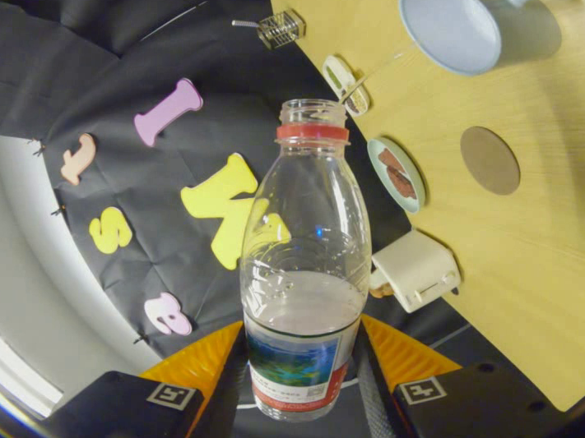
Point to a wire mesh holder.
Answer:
(279, 29)

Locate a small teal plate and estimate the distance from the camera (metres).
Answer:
(396, 174), 0.571 metres

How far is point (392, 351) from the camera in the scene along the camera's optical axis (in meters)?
0.10

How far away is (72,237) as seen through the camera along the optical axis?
113.3cm

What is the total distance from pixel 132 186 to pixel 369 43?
1.01 metres

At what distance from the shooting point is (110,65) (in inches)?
31.34

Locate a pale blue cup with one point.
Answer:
(453, 24)

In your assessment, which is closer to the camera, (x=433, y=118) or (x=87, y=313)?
(x=433, y=118)

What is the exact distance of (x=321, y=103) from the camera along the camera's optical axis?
92 millimetres

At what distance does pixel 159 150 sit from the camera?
34.92 inches

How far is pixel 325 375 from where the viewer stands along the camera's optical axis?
103mm

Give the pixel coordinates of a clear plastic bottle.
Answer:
(304, 262)

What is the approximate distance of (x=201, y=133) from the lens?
0.83m

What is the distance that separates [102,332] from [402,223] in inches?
94.45

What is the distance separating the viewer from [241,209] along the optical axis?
0.87 m

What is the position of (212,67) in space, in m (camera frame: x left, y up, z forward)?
(0.282, 0.606, 0.775)

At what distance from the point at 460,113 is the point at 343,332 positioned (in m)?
0.34

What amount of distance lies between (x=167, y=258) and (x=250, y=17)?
1121 mm

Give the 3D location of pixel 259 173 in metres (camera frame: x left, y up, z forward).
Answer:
(0.103, 0.161, 0.825)

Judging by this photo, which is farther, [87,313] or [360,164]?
[87,313]

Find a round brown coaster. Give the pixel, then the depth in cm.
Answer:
(489, 160), 27.2 cm

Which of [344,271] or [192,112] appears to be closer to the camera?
[344,271]
